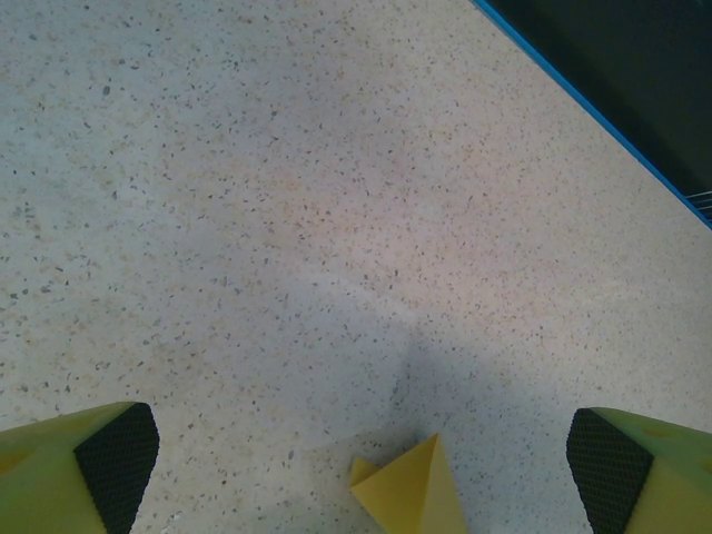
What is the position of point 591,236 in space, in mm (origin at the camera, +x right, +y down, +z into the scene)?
(249, -32, 455)

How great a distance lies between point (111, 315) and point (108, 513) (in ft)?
0.554

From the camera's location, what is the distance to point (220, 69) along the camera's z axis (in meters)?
0.266

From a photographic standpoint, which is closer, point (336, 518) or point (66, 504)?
point (66, 504)

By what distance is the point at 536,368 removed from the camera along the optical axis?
390 mm

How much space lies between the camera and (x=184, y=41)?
0.839 feet

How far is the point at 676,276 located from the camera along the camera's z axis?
1.793ft

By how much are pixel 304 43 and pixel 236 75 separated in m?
0.059

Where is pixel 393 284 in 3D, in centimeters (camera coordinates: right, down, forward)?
(2.7, 1.3, 31.7)

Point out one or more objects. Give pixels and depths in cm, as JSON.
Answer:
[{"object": "folded paper", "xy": [414, 492], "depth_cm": 26.8}]

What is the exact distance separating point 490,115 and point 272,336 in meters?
0.278

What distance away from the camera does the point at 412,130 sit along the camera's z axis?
1.117 feet

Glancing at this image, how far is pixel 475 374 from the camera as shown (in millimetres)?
351

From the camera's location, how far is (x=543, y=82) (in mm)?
439

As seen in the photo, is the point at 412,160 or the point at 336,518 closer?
the point at 336,518

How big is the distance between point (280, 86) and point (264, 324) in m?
0.156

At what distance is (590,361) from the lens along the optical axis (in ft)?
1.419

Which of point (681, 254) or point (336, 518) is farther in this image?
point (681, 254)
